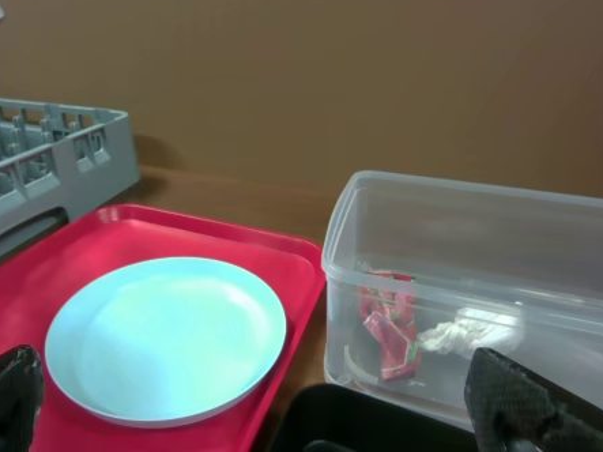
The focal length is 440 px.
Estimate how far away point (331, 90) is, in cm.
57.5
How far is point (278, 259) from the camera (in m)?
0.470
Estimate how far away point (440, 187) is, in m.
0.394
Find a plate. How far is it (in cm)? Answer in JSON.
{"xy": [169, 339], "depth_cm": 35.8}
